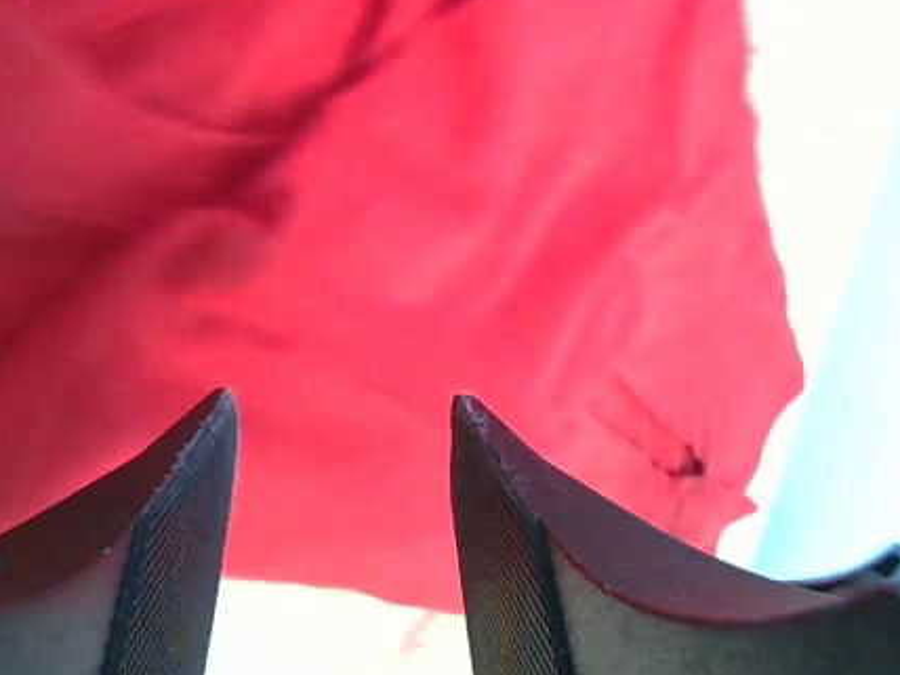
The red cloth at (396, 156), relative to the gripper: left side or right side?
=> right
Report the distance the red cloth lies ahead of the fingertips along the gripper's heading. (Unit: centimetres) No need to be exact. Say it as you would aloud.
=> seven centimetres
